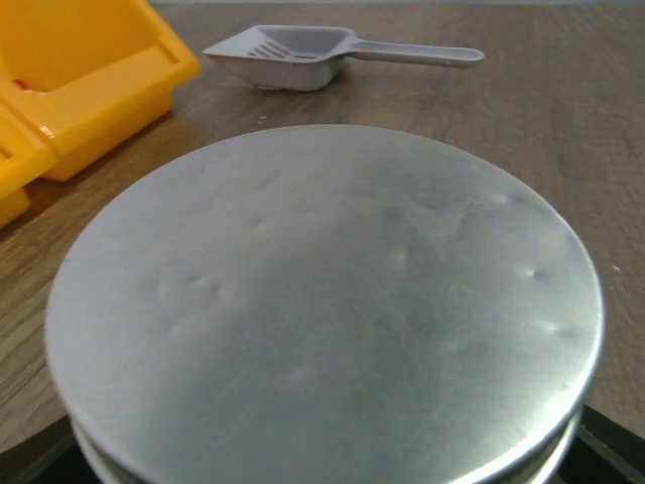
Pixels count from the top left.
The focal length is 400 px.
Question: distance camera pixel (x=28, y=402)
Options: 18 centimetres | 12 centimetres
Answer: 12 centimetres

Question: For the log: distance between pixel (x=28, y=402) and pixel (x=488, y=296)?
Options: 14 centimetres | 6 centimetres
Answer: 14 centimetres

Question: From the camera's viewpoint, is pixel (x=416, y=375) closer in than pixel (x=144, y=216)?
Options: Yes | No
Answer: Yes

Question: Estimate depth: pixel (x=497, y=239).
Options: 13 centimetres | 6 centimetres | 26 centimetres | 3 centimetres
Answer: 6 centimetres

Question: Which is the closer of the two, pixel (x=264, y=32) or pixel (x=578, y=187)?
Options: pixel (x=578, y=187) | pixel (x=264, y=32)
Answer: pixel (x=578, y=187)

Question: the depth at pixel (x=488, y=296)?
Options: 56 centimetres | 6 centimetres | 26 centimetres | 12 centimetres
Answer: 6 centimetres

